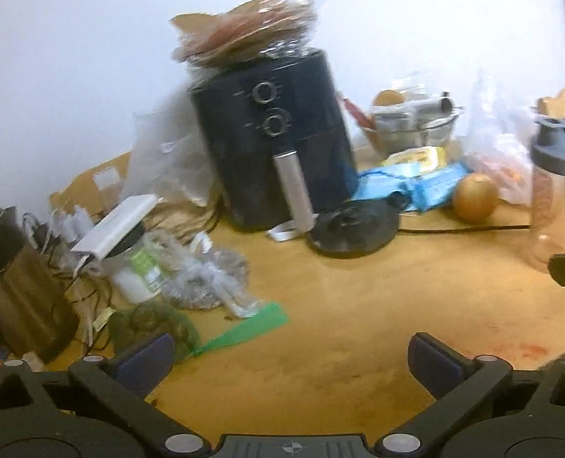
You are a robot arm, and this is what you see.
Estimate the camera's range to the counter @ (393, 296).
~45.3 cm

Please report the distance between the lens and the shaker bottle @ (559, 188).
~32.9 cm

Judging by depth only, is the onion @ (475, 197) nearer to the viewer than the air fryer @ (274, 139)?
yes

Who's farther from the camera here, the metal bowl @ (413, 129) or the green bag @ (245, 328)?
the metal bowl

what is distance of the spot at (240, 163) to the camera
~59.9 cm

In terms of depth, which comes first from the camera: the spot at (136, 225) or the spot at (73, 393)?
the spot at (73, 393)

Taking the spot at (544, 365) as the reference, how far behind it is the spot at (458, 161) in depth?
~31.9 cm

